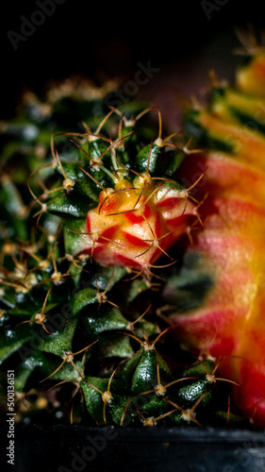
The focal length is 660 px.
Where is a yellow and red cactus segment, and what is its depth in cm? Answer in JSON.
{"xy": [136, 224], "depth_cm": 8.2}
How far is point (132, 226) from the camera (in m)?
0.082
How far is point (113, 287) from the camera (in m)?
0.085
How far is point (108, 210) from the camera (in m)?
0.082
